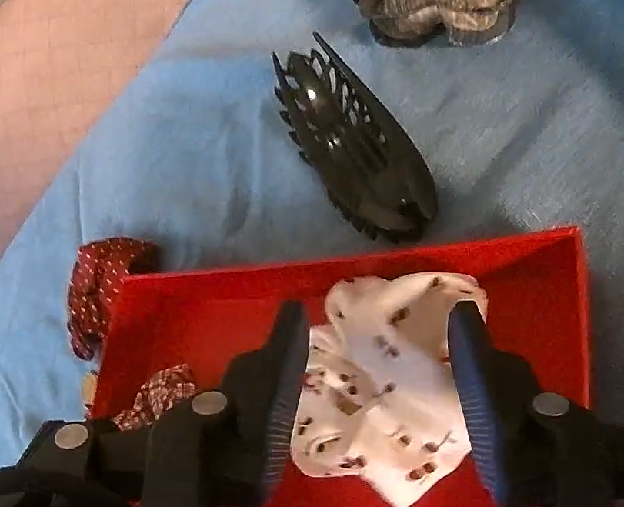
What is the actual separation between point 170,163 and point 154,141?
0.05 metres

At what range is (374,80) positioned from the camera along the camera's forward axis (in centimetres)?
24.7

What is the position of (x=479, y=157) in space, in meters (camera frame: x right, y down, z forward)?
(0.073, -0.042, 0.195)

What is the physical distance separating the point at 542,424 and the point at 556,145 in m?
0.14

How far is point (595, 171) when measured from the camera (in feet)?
0.53

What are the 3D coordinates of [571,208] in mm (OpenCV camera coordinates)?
(99, -15, 162)

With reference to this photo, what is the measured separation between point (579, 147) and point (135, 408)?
237 mm

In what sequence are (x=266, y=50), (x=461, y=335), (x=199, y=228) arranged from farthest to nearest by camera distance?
(x=266, y=50) → (x=199, y=228) → (x=461, y=335)

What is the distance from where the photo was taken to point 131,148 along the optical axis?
1.280 ft

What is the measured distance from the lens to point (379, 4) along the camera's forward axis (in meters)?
0.21

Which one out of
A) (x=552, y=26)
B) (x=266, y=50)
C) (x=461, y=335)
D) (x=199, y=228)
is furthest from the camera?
(x=266, y=50)

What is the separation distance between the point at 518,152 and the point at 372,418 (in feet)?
0.41

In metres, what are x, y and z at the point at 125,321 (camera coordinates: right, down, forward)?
(-0.108, 0.041, 0.257)

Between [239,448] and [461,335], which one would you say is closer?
[239,448]

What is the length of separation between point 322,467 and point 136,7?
493 millimetres

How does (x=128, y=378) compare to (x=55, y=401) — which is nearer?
(x=128, y=378)

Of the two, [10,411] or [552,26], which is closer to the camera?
[552,26]

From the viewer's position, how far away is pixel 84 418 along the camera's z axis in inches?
11.57

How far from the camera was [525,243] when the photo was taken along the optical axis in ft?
0.45

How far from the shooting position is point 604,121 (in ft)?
0.54

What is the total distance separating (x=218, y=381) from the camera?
229 millimetres

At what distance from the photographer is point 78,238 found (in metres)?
0.39

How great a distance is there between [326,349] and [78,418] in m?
0.24
